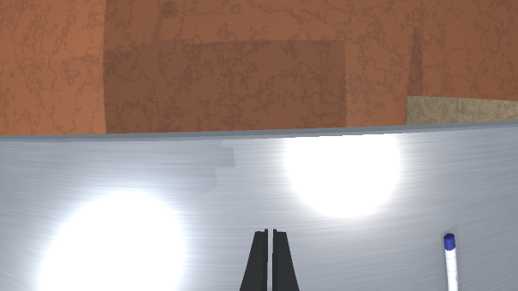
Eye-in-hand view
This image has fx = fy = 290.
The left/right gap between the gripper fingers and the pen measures 15 cm right.
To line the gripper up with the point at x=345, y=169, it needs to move 5 cm right.
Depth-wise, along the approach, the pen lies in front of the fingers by 5 cm.
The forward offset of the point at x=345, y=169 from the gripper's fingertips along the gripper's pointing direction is 9 cm.
